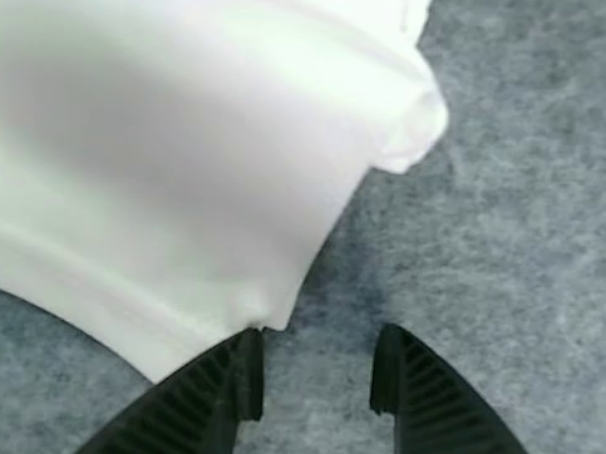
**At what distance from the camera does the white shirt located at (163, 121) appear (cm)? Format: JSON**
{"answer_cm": 11.6}

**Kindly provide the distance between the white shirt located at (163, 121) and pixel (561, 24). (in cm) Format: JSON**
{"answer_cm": 8.6}

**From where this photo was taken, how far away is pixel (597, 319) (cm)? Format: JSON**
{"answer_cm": 12.4}

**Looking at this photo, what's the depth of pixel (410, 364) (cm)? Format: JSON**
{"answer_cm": 10.7}

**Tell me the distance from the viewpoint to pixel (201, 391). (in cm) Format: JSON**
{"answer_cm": 10.3}

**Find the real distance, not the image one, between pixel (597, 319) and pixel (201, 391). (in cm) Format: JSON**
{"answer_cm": 8.6}

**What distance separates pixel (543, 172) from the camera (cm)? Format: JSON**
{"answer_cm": 12.3}

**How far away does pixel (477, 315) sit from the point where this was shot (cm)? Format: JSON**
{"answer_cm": 12.5}

